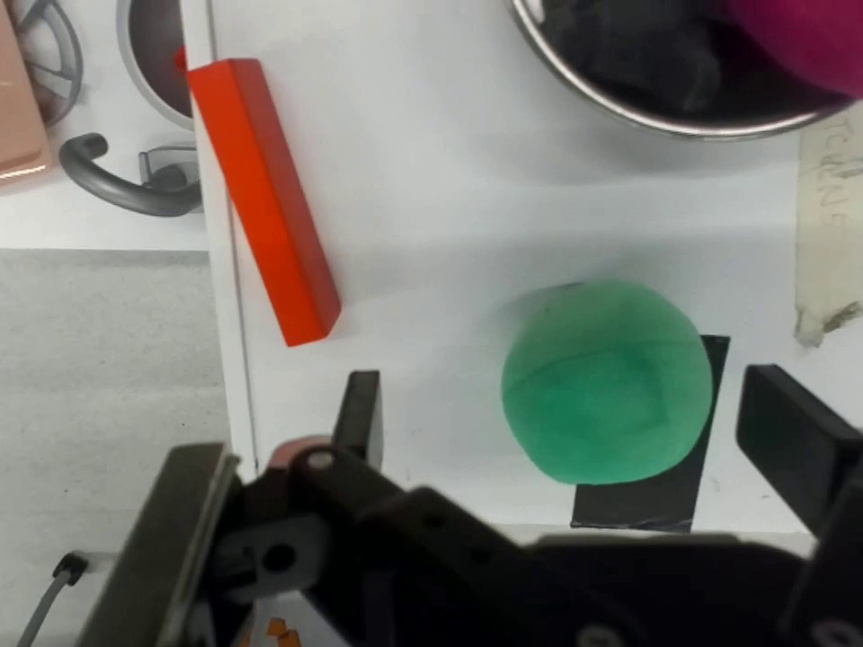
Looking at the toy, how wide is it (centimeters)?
6.5
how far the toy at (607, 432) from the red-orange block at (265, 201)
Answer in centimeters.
12.4
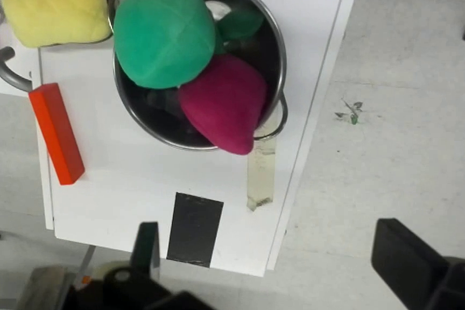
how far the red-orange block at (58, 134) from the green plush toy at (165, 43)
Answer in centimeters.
16.7
